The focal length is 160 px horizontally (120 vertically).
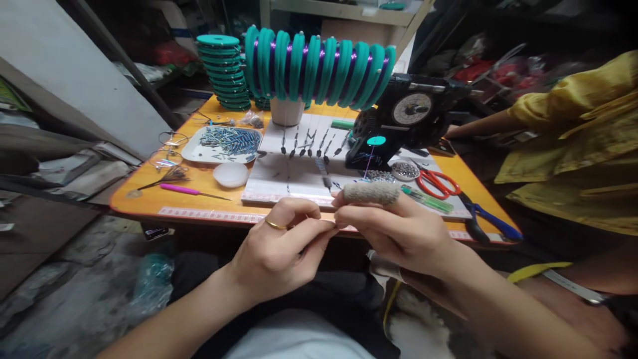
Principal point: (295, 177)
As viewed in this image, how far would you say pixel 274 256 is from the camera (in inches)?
4.41

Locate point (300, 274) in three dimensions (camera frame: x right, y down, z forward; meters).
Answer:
(0.004, 0.109, 0.134)

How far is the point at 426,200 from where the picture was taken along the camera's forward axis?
273 millimetres

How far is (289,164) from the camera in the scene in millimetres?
296

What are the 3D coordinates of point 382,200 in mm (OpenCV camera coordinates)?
(62, 22, 114)

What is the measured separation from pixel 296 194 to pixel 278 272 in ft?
0.51

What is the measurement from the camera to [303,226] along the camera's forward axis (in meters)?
0.13

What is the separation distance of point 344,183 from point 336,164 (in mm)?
57

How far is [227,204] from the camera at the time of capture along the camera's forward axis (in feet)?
0.84

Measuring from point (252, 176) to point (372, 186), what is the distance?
0.20m

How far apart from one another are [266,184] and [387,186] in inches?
7.47

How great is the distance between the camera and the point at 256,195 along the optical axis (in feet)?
0.82

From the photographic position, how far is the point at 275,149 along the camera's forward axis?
12.94 inches

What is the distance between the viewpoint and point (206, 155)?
0.32 metres

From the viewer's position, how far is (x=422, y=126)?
0.757 feet

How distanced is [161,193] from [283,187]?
200 mm

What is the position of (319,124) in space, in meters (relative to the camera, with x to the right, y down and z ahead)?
(0.059, -0.177, 0.395)

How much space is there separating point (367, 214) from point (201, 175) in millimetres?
283
